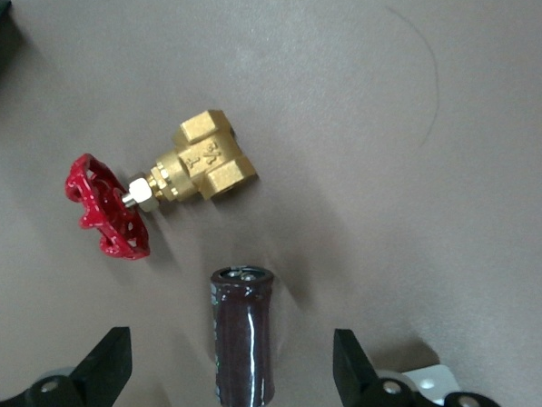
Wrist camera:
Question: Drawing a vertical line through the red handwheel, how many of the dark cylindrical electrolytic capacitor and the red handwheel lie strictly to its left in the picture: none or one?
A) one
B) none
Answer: B

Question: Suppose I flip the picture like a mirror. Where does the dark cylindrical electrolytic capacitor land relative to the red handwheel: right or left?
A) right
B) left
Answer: B

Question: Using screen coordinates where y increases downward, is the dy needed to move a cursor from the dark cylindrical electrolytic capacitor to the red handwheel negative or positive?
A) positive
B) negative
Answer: B

